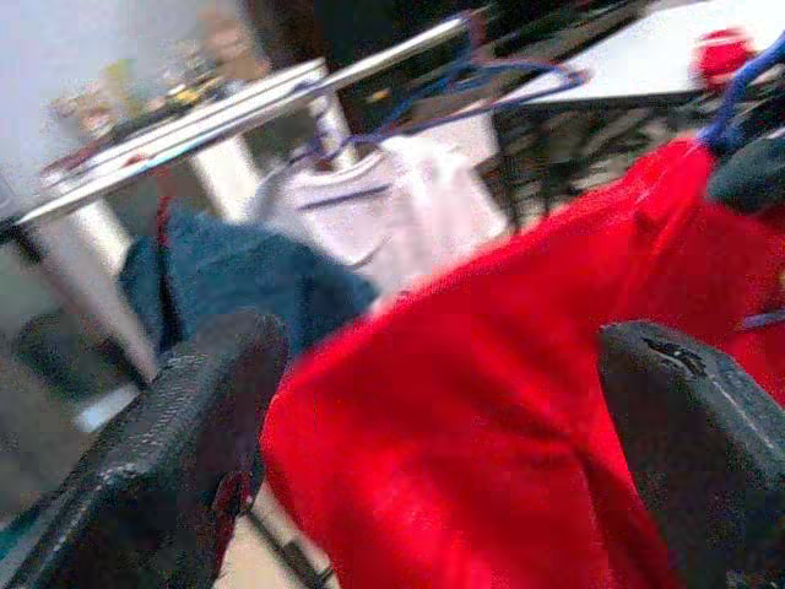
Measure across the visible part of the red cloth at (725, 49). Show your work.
True size ≈ 9.3 cm
Endpoints: (700, 74), (743, 32)
Apparent size = √((743 - 700)² + (74 - 32)²) = 60 px
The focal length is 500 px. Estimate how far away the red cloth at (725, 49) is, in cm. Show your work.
Distance from the camera = focal length · true size / apparent size = 500 · 9.3 / 60 = 77.5 cm
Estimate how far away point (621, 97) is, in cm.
83.9
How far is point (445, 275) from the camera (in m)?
0.17
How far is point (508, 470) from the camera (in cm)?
19.8
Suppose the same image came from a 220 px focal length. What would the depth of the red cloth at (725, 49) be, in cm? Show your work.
Distance from the camera = focal length · true size / apparent size = 220 · 9.3 / 60 = 34.1 cm
